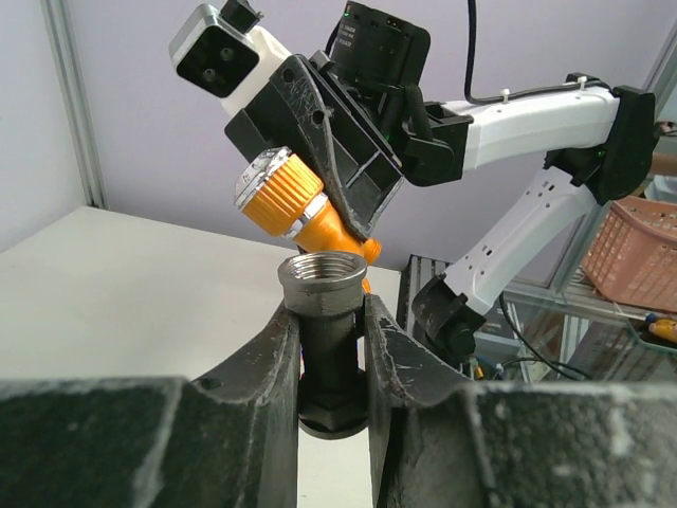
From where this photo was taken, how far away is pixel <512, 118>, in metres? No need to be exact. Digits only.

0.38

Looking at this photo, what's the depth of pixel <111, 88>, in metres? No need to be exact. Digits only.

0.80

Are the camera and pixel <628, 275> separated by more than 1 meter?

nope

